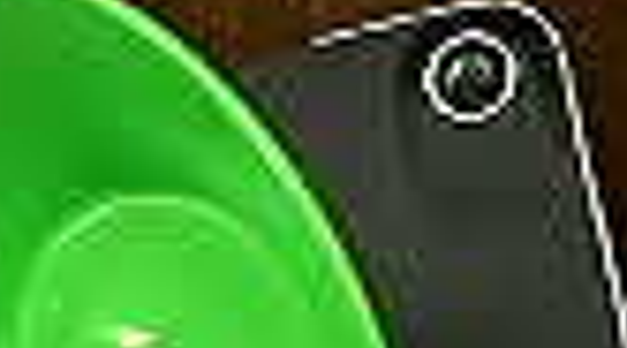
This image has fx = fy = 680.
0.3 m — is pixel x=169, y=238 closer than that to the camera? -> Yes.
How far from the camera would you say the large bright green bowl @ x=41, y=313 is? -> 0.173 m.
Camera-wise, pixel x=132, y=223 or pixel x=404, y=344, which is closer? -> Pixel x=132, y=223.
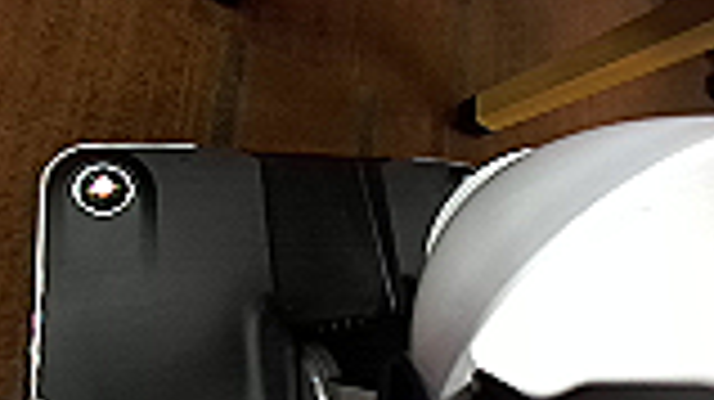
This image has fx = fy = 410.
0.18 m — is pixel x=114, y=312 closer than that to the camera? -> No.
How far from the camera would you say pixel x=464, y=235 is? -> 0.128 m.
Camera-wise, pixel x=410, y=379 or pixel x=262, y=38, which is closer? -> Pixel x=410, y=379.
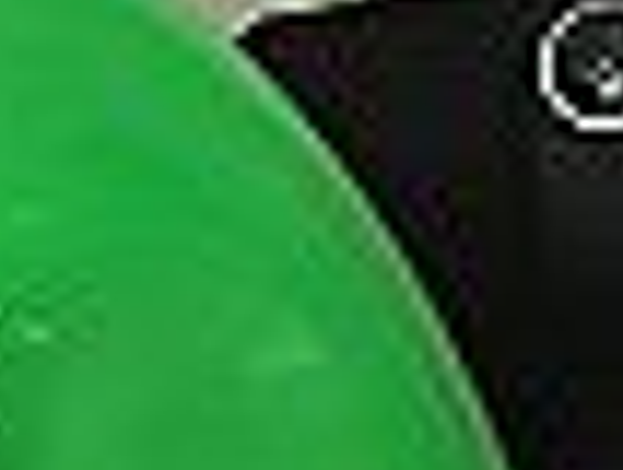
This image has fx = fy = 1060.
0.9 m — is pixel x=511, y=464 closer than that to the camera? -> Yes.
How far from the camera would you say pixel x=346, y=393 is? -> 0.155 m.
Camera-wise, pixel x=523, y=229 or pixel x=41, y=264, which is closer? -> Pixel x=41, y=264.
